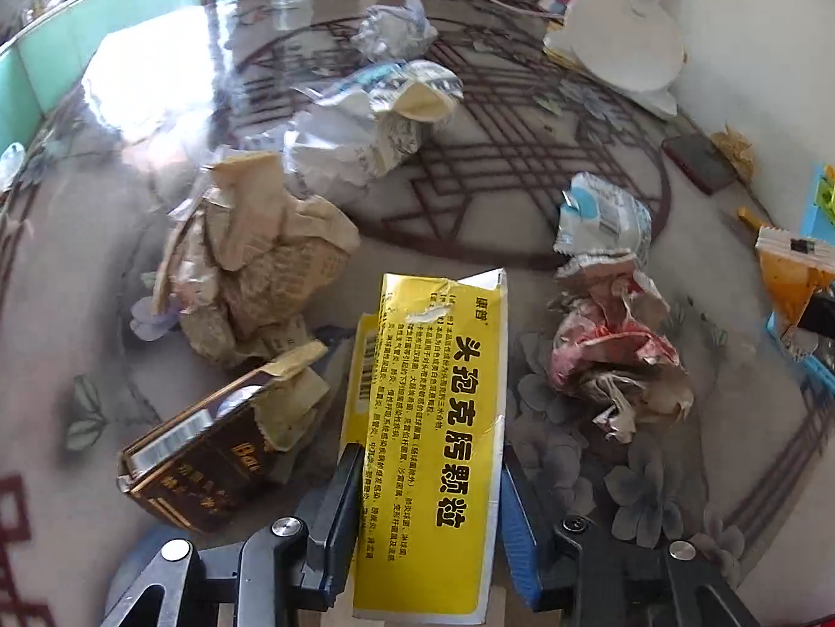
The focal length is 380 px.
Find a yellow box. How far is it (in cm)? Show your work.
Position in the image: (431, 416)
Edges: (364, 440), (503, 453)
Size in the image = sqrt((503 - 364)**2 + (453 - 440)**2) = 140 px
True size ~ 3.9 cm
Distance from the camera = focal length * true size / size in the image = 380 * 3.9 / 140 = 10.6 cm
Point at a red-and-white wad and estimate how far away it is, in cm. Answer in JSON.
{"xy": [613, 354], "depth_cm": 14.2}
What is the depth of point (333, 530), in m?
0.079
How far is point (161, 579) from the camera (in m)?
0.053
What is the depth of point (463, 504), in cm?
9.8
